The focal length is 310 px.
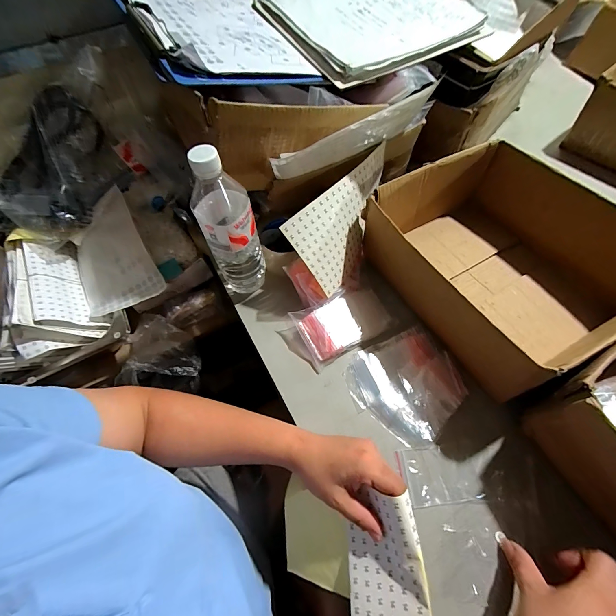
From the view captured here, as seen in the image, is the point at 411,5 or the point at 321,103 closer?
the point at 321,103

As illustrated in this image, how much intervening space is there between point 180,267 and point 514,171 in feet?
1.886

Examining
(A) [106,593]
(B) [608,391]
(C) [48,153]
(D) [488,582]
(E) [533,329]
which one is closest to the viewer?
(A) [106,593]

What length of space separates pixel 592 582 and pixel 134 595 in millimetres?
356

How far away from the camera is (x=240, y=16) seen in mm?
451

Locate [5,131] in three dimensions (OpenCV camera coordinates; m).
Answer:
(-0.484, -0.283, 0.497)

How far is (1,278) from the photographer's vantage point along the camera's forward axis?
47.7cm

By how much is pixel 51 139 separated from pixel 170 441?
20.86 inches

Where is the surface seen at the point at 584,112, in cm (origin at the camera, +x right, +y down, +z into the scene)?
(54.1, -38.3, 60.9)

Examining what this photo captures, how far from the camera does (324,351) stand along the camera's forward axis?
1.413 feet

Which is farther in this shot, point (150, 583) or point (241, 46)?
point (241, 46)

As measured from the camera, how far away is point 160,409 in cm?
36.0

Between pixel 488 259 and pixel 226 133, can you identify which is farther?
pixel 488 259

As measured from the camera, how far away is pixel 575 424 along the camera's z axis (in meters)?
0.300

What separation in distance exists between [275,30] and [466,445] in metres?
0.618

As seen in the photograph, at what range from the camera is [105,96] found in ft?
1.626

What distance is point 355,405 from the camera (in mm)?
407

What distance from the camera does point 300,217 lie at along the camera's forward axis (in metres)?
0.421

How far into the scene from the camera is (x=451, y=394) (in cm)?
39.8

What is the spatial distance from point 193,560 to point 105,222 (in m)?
0.531

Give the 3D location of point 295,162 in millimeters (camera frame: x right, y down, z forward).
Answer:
(-17, -199, 423)

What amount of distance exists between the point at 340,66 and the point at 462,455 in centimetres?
52.0

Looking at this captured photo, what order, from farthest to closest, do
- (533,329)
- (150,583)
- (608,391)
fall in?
(533,329) → (608,391) → (150,583)
